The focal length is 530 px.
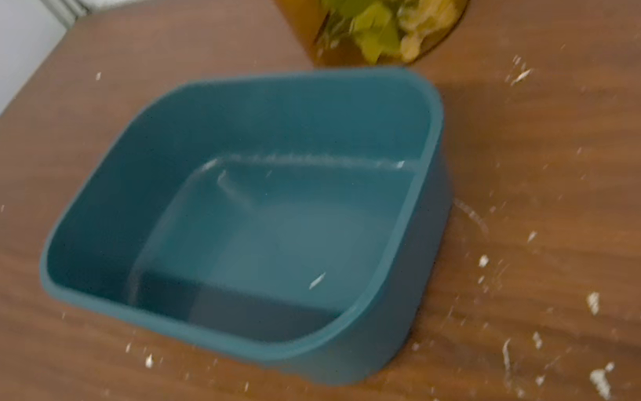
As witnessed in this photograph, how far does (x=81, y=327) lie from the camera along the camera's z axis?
386 mm

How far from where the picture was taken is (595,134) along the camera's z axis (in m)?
0.29

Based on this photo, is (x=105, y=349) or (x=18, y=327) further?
(x=18, y=327)

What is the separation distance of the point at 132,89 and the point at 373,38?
0.32 meters

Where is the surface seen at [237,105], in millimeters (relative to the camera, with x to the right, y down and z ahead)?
(-56, -60, 369)

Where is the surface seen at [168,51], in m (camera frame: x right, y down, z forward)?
(-0.169, -0.154, 0.605)

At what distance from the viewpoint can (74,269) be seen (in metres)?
0.35

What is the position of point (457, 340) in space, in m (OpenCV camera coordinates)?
(0.067, 0.064, 0.253)

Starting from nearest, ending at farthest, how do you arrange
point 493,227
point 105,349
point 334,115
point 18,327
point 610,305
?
point 610,305 < point 493,227 < point 334,115 < point 105,349 < point 18,327

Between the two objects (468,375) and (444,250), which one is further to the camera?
(444,250)

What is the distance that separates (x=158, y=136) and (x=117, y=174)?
1.57 inches

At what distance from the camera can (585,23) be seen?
34.7 centimetres

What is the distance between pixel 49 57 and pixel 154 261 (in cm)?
50.7

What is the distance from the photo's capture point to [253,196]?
1.253 feet

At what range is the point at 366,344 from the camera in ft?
0.76

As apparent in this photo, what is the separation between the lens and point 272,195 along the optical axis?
0.37 metres

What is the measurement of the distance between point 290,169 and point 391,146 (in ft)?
0.28

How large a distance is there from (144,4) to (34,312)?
1.465 ft

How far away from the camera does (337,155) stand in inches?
13.76

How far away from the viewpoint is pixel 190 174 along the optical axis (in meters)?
0.42

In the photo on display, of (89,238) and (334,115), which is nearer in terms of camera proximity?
(334,115)

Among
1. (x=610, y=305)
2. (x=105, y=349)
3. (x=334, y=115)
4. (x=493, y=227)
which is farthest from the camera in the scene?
(x=105, y=349)

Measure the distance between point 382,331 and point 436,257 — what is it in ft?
0.22
